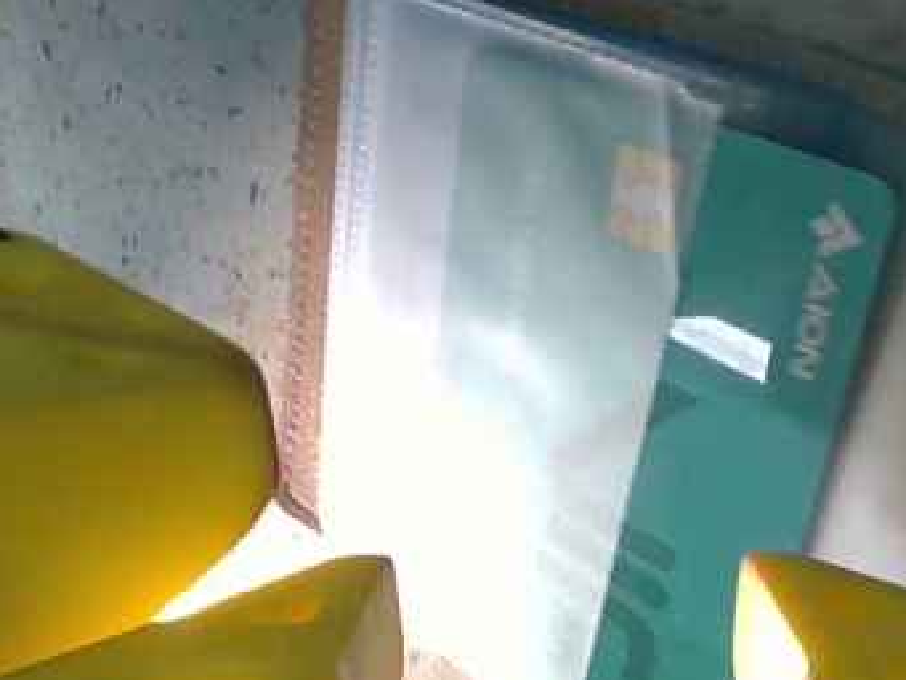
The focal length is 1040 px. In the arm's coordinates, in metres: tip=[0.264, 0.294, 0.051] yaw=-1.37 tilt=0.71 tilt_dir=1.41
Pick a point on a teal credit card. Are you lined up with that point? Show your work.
Teal credit card: pixel (747, 450)
Going straight down, the gripper lands at: (720, 492)
Error right in the image ~ 0.003 m
Error up in the image ~ 0.006 m
Image right, in the arm's axes = (cos(yaw), sin(yaw)) = (cos(-1.37), sin(-1.37)) = (0.199, -0.980)
Image up, in the arm's axes = (-sin(yaw), cos(yaw)) = (0.980, 0.199)
Move = error right * image right + error up * image up = 0.003 * (0.199, -0.980) + 0.006 * (0.980, 0.199) = (0.006, -0.002) m
Target = tip + move = (0.264, 0.294) + (0.006, -0.002) = (0.270, 0.292) m
Length of the move = sqrt(0.006**2 + (-0.002)**2) = 0.006 m
Lined up (within 0.02 m)? 0.006 < 0.02, so yes
